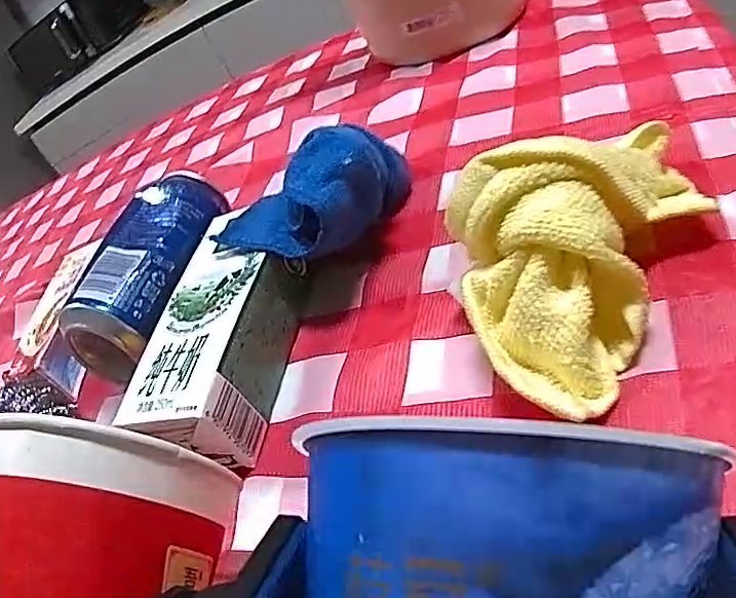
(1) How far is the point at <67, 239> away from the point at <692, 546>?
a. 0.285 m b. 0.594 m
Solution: b.
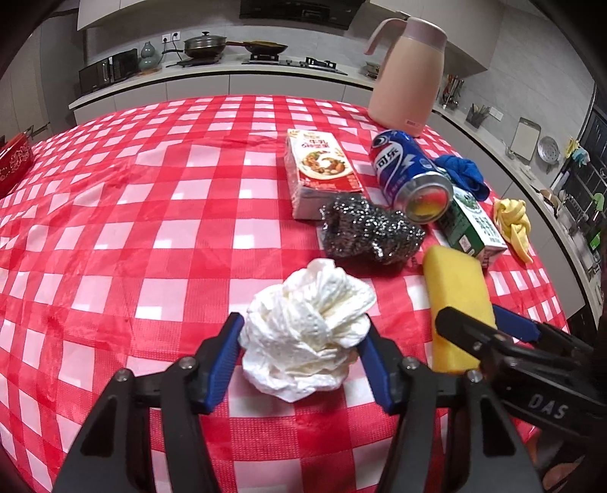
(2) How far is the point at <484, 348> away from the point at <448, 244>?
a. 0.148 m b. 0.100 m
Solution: a.
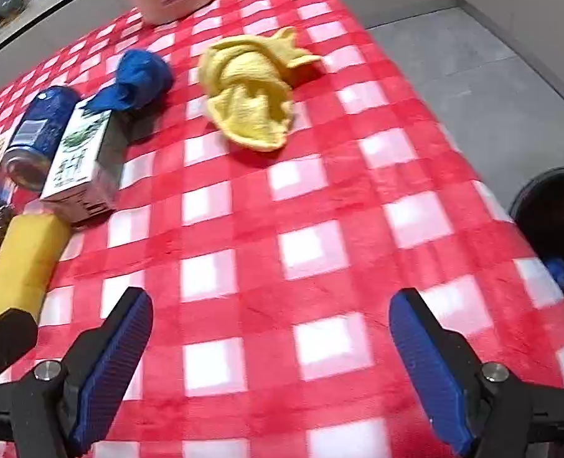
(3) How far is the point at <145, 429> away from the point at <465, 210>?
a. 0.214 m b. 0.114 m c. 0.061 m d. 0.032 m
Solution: a.
